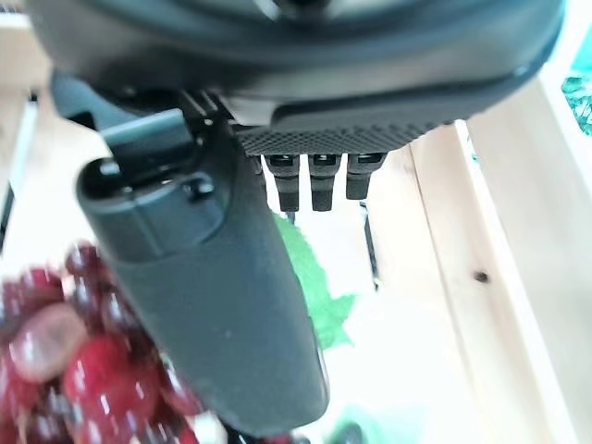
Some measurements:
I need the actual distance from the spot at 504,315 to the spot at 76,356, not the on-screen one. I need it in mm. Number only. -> 224
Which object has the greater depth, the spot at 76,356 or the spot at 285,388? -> spot at 76,356
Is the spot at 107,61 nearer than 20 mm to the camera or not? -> no
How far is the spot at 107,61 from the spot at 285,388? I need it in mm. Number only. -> 81
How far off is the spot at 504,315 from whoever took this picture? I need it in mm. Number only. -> 170
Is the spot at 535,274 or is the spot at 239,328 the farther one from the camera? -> spot at 535,274
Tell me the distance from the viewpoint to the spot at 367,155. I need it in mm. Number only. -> 114
